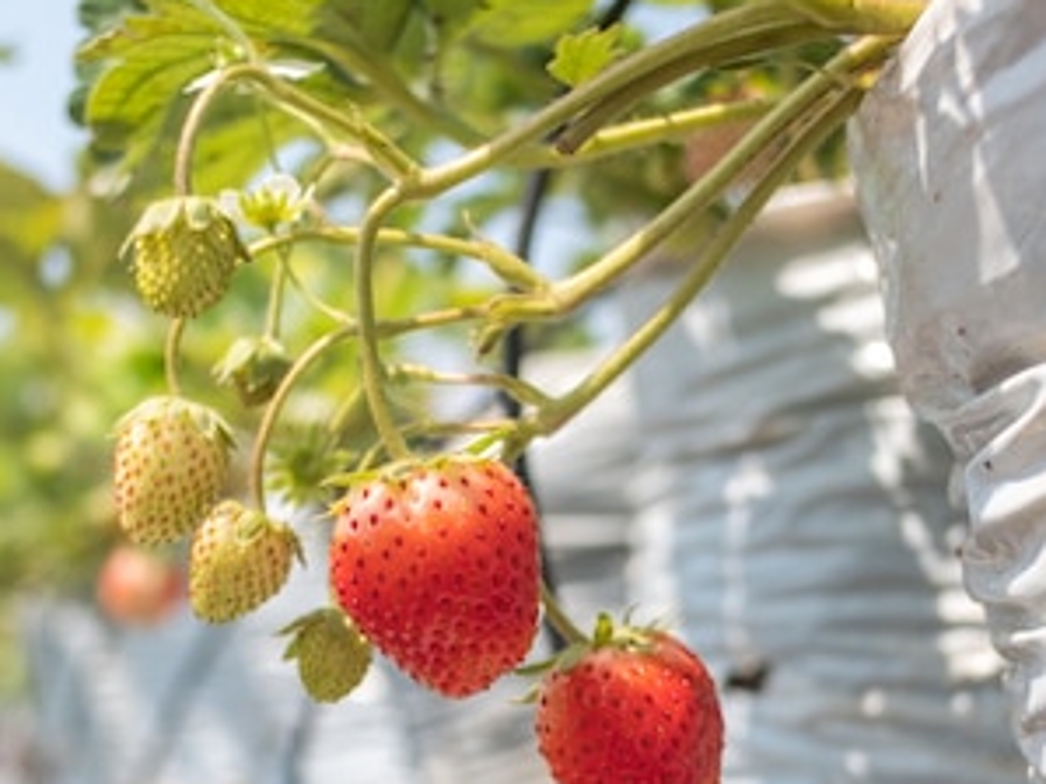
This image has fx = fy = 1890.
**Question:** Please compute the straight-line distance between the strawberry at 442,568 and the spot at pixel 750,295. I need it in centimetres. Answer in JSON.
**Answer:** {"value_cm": 19.4}

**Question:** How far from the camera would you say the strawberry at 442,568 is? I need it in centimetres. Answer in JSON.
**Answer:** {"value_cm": 29.6}

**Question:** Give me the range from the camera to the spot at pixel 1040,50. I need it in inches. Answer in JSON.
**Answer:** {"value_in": 10.4}

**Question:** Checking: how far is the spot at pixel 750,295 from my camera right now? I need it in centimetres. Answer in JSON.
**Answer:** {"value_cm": 46.1}

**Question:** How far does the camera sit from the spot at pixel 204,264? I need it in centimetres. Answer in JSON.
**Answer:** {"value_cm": 29.2}

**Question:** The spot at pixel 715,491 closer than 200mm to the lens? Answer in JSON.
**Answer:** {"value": false}

